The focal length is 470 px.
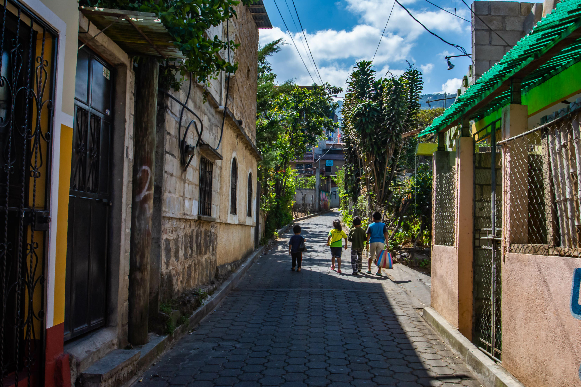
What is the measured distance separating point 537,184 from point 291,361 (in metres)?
2.96

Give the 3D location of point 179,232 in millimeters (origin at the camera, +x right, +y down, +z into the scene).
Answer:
(-1563, 546, 6562)

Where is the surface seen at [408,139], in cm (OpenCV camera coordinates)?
(405, -187, 1606)

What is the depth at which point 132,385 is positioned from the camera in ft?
13.6

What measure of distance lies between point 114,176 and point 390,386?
10.8 ft

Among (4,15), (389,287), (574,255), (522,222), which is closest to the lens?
(4,15)

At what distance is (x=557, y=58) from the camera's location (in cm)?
448

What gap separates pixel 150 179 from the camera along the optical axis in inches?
192

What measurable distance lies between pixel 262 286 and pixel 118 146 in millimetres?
5828

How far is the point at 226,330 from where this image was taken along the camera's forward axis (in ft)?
20.3

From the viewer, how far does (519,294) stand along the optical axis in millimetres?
4016

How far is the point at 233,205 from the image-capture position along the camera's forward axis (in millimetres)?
11617

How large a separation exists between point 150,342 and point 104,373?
1.19 metres

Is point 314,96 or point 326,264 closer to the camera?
point 326,264

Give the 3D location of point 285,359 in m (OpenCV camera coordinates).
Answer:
(-0.06, 1.77, 4.98)

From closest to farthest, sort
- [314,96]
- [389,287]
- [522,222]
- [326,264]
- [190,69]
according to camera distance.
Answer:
[522,222], [190,69], [389,287], [326,264], [314,96]

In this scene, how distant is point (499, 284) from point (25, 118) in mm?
5341

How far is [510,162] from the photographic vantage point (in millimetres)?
4363

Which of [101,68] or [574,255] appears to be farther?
[101,68]

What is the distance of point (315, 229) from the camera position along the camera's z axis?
28.4m

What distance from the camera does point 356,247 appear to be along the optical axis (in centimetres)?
1141

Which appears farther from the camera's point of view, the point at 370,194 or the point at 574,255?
the point at 370,194

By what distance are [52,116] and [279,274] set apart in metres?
8.71
